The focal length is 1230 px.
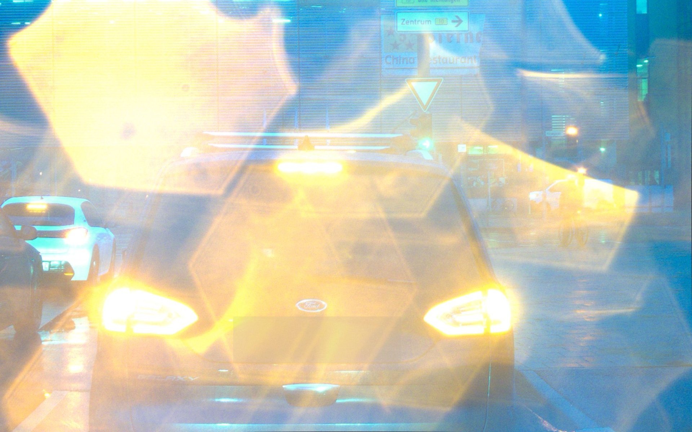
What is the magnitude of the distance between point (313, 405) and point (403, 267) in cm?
63

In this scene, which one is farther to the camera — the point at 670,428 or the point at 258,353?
the point at 670,428

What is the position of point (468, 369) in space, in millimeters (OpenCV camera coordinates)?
(477, 604, 4742)

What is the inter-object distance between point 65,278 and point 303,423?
13676 millimetres

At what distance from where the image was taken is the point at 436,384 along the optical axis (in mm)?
4718

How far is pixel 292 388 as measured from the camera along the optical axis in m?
4.70

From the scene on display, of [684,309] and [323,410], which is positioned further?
[684,309]

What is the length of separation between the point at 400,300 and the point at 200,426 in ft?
2.92

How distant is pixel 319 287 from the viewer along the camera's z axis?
186 inches

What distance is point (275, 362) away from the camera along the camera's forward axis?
466 cm

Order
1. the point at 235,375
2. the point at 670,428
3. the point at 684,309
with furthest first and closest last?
the point at 684,309, the point at 670,428, the point at 235,375

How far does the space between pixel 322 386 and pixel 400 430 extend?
349 mm

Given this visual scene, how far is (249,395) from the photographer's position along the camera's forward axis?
468 cm

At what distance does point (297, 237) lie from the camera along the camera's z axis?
4.74 meters

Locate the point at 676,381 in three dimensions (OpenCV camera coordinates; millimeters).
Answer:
(2623, 1330, 9726)

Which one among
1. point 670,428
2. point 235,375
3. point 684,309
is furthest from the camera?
point 684,309

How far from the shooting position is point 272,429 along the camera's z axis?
4.70 metres

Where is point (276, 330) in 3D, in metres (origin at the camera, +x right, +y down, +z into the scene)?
(-0.25, 0.45, 4.69)

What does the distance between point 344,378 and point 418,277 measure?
0.48m

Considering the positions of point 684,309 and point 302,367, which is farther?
point 684,309

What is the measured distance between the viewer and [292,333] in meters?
4.67

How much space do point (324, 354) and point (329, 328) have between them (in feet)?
0.37

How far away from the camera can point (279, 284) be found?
15.5 ft
